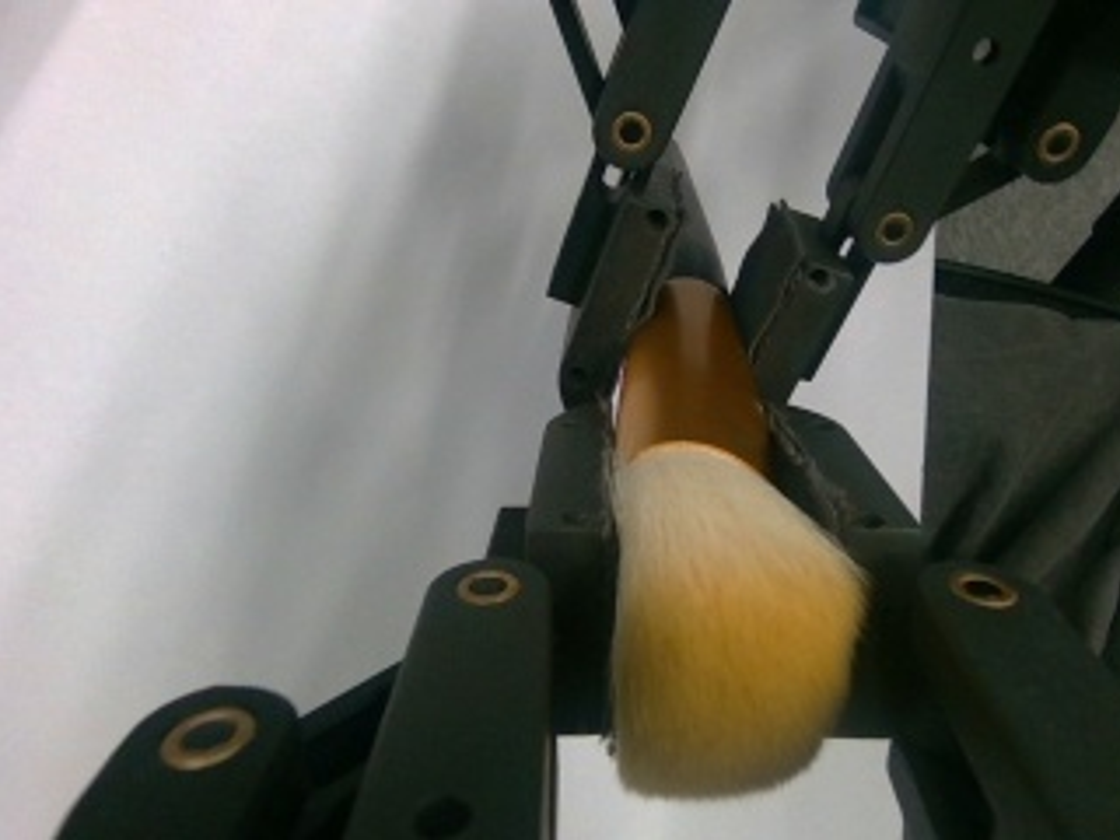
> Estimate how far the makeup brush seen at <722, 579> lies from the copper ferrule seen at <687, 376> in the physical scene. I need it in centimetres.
3.2
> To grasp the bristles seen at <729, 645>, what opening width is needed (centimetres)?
2.2
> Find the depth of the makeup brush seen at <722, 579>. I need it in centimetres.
6.8
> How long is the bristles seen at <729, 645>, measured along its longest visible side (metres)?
0.032
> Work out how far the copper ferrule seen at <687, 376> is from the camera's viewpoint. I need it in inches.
3.7
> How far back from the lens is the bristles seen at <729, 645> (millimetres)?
66
